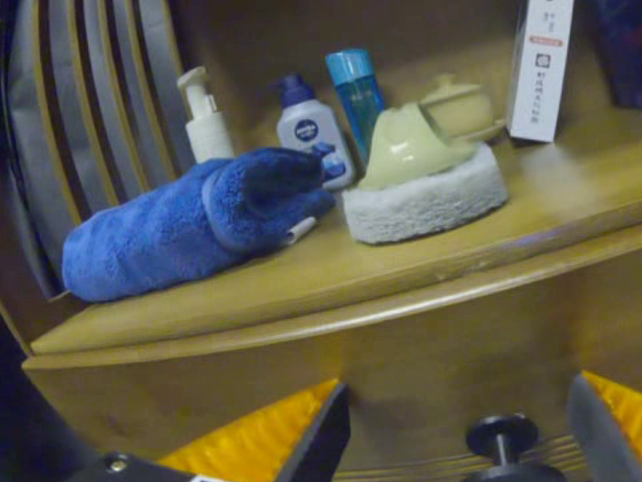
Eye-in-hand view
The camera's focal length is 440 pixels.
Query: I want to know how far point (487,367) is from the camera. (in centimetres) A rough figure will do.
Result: 13 cm.
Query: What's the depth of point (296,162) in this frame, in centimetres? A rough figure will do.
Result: 32 cm.
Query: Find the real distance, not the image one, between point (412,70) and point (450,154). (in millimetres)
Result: 322 mm.
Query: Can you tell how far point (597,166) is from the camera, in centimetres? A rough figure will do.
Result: 17 cm.
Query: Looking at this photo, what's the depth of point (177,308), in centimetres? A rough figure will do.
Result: 21 cm.
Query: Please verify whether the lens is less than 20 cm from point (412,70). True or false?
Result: False.
